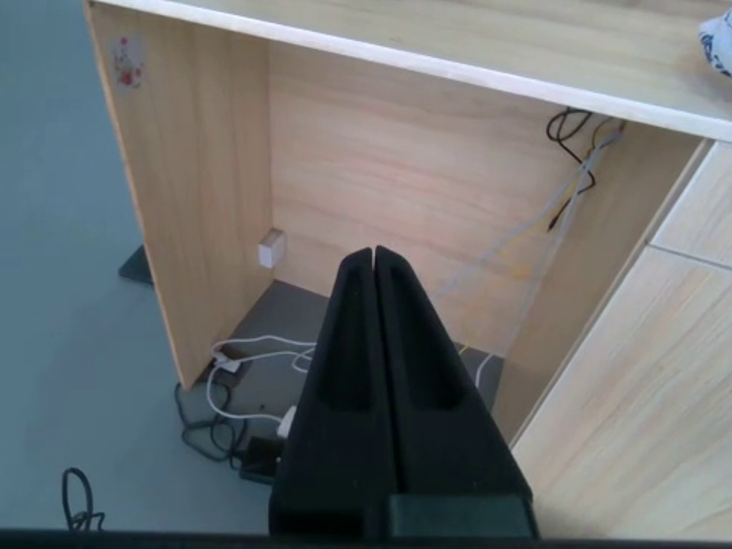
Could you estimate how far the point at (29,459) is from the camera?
approx. 1.158 m
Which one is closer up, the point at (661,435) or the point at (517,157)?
the point at (661,435)
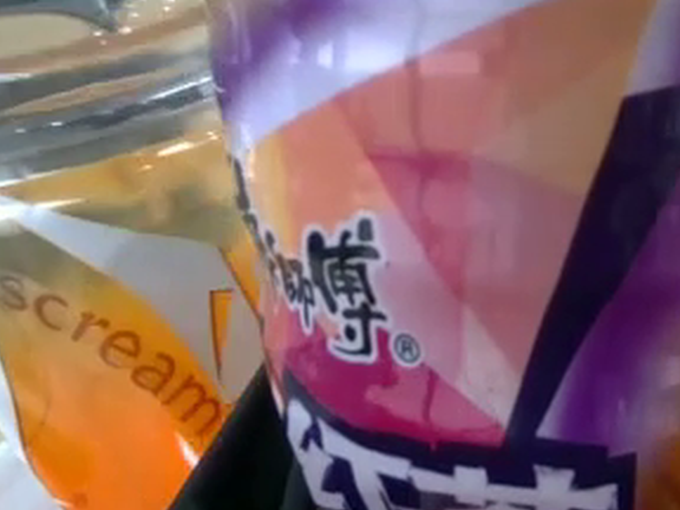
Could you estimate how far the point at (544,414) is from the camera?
approx. 0.062 m
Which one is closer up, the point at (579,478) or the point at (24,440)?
the point at (579,478)
